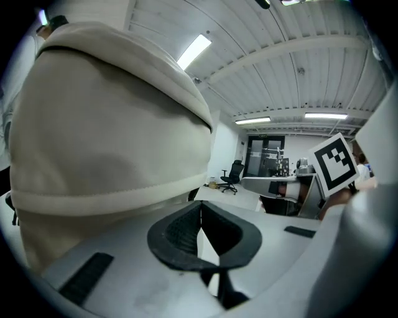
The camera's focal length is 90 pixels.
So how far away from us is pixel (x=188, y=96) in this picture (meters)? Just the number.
0.113
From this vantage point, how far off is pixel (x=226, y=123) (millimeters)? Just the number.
3435
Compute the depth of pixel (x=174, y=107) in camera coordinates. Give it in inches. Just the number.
4.1
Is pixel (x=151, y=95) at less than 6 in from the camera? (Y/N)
Y.
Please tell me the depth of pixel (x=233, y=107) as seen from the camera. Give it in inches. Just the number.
113.5
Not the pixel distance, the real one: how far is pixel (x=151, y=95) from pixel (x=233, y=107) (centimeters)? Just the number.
343.1
